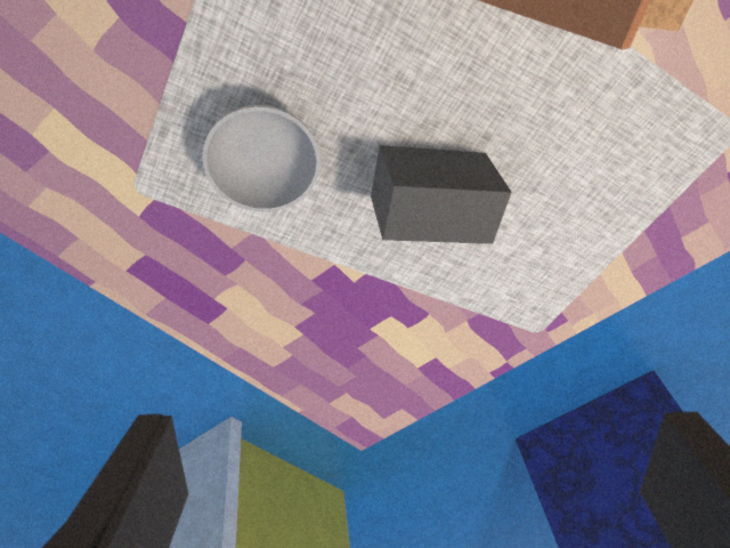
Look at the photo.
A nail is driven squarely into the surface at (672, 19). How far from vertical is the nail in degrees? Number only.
0
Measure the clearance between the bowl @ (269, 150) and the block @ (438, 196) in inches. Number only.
1.9
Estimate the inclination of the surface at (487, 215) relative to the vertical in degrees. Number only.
90
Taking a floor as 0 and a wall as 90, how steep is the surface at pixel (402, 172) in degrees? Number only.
90
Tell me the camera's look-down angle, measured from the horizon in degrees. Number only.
49
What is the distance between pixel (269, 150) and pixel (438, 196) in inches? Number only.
5.3
